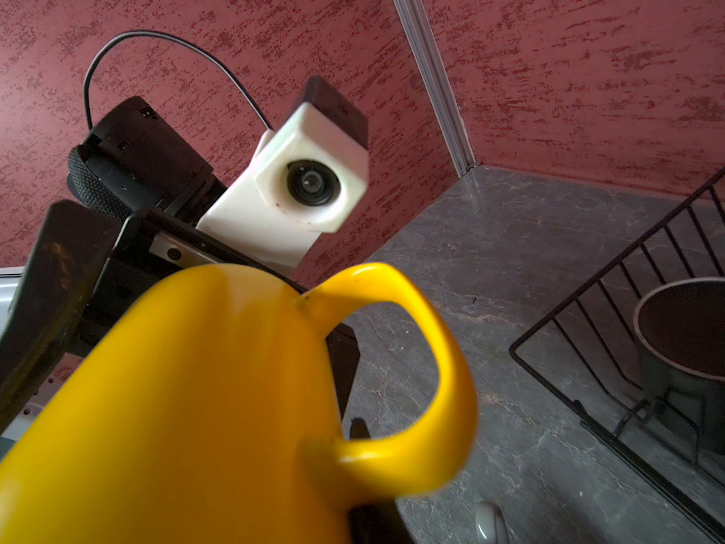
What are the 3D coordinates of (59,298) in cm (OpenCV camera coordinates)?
(-9.0, 0.8, 8.1)

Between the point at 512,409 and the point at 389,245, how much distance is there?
40.5 centimetres

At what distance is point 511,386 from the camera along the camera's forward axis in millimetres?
386

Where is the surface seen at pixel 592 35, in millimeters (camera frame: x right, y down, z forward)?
(289, -282, 415)

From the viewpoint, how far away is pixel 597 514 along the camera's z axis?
28.7cm

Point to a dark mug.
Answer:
(702,339)

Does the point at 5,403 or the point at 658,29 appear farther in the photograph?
the point at 658,29

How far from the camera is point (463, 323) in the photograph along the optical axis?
476 mm

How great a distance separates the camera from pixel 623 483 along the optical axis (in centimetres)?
29.3

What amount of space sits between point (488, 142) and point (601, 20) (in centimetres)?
31.2

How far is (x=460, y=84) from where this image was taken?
0.65 m

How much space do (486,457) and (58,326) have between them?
38.8 cm

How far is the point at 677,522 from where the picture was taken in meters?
0.27

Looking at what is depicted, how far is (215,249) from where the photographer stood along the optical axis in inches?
5.43

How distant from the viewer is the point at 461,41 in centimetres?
57.9

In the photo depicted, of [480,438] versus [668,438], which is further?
[480,438]

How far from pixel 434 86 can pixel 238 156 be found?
443mm

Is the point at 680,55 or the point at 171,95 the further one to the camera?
the point at 171,95
